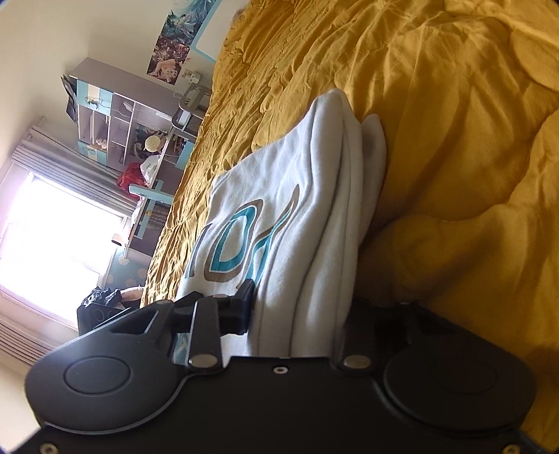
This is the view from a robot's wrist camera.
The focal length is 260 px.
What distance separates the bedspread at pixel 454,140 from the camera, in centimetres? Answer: 10.1 centimetres from the camera.
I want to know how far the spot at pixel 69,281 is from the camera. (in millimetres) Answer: Approximately 2105 millimetres.
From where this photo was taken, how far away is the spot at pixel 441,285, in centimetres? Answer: 9.1 centimetres or so.
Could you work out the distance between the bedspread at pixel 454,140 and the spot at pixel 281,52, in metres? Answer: Looks like 0.826 metres.
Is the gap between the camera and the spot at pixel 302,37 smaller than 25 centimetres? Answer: nope
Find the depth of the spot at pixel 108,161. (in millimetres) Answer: About 2523 millimetres from the camera.
